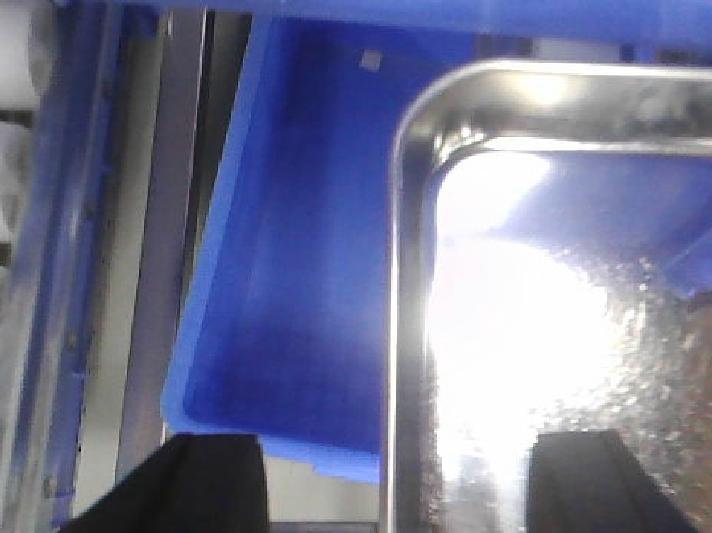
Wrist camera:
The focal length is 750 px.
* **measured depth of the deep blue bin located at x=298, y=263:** 28.0 inches.
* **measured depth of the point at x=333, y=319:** 26.9 inches.
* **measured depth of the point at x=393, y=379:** 6.2 inches.
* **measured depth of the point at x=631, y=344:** 7.4 inches.
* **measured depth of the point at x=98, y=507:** 3.6 inches.
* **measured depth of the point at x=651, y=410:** 7.2 inches.
